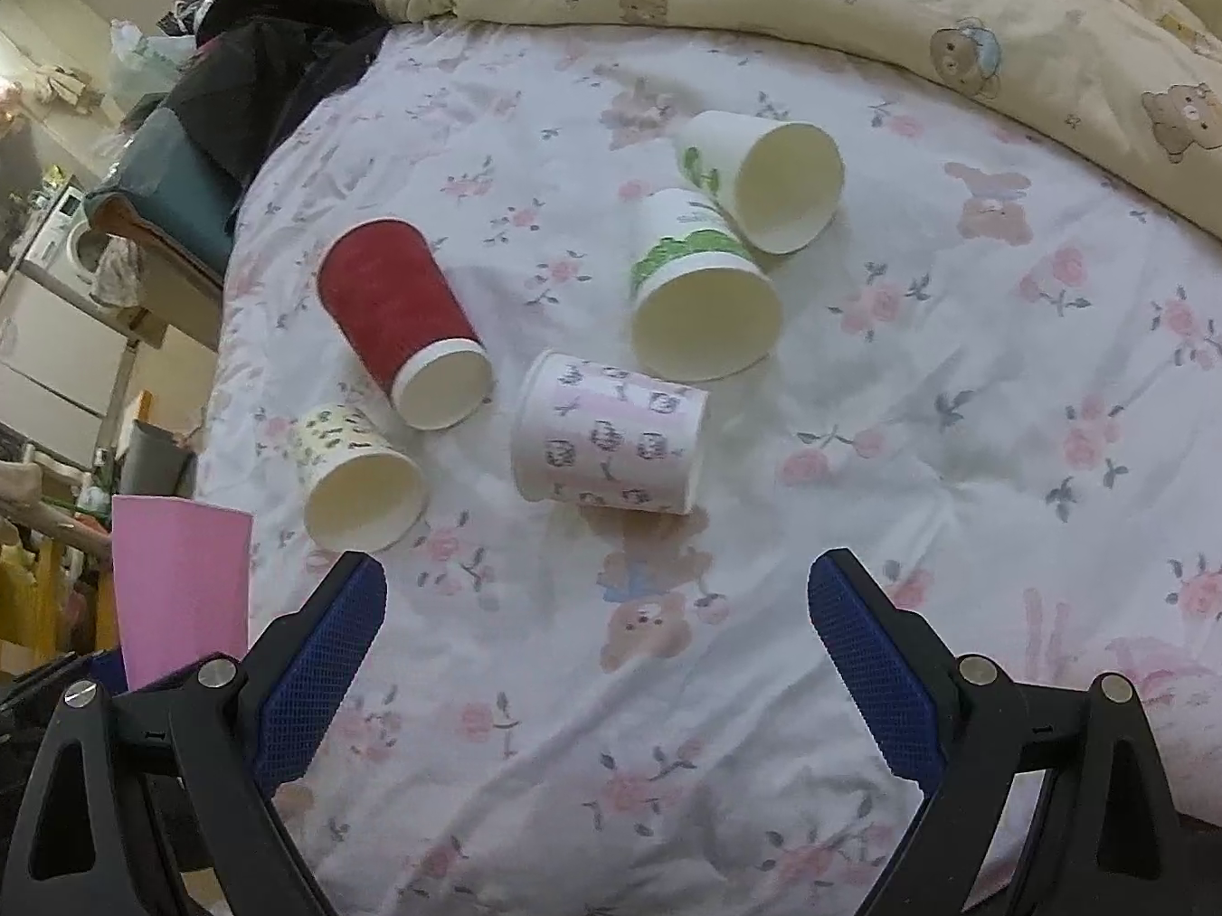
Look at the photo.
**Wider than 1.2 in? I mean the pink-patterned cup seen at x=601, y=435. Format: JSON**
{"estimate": true}

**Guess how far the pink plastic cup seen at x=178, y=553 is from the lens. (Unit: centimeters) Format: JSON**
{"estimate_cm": 15.8}

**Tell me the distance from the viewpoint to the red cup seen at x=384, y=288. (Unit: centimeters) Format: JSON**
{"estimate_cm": 30.7}

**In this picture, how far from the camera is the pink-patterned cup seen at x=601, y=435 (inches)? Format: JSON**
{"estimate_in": 8.5}

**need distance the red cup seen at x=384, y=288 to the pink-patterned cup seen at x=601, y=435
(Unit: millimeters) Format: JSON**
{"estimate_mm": 175}

